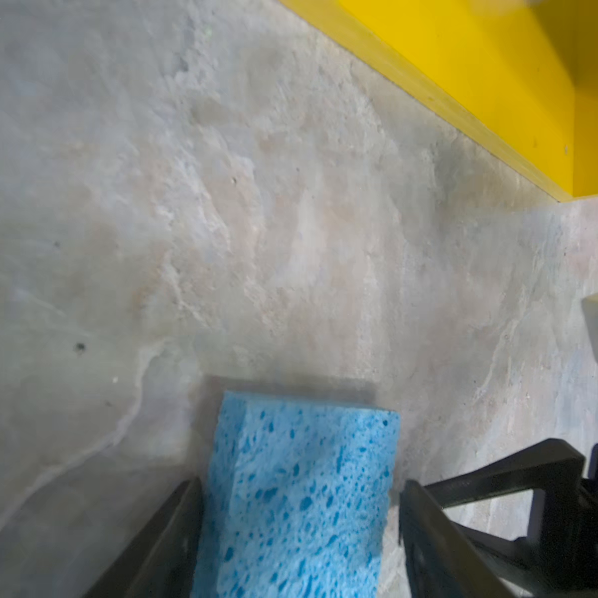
The horizontal and vertical correction to target the blue sponge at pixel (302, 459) is 2 mm to the right and 1 mm up.
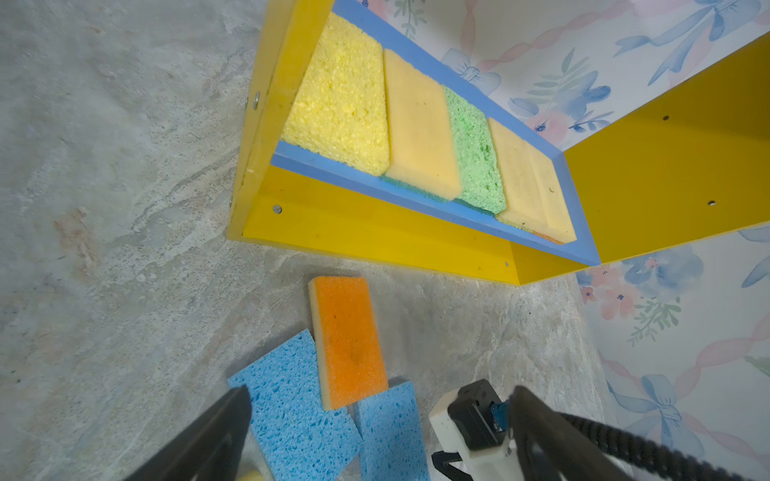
The horizontal and vertical correction to target the green sponge at pixel (474, 151) is 97 mm to the right and 48 mm up.
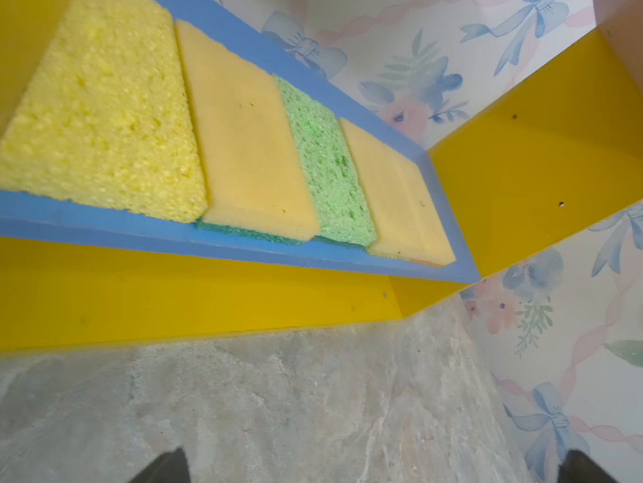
The horizontal and vertical correction to target the green sponge at pixel (314, 125) is 40 mm to the left and 37 mm up.
